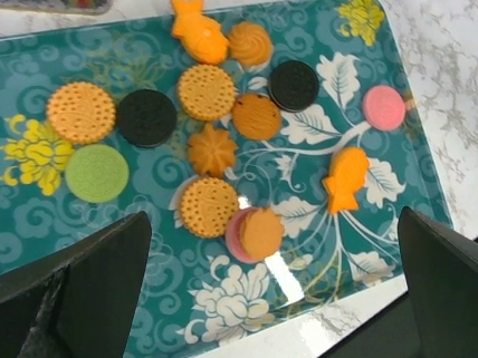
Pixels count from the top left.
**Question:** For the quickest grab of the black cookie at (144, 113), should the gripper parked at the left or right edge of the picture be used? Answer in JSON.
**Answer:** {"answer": "left"}

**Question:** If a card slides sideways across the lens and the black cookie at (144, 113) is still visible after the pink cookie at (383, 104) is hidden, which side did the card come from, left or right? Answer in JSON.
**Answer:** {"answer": "right"}

